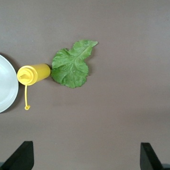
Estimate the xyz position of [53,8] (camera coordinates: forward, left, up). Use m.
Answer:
(0.542, 0.094, 0.228)

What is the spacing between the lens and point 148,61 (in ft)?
1.796

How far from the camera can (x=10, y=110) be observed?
0.606 metres

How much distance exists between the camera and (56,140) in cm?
61.2

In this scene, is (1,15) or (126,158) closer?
(1,15)

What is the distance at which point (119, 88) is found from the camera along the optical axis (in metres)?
0.568

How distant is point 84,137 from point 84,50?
0.919 feet

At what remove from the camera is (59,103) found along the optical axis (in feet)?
1.936

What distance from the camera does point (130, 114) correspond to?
57.9 centimetres

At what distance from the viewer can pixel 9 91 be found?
58.6cm

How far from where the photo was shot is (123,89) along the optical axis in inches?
22.34

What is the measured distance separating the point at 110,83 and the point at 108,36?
0.478 ft

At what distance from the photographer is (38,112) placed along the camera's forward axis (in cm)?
60.0

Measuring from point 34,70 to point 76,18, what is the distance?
215 millimetres

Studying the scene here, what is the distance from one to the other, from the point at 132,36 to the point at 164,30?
9.8 cm

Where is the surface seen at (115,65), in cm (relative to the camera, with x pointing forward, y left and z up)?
(55.7, -9.5, 6.0)

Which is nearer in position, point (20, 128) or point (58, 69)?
point (58, 69)

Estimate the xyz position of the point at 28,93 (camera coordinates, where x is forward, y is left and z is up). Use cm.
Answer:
(59.2, 17.7, -2.8)

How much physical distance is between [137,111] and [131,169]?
20.7 cm

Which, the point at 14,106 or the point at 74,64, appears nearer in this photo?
the point at 74,64

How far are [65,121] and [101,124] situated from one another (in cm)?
11.9
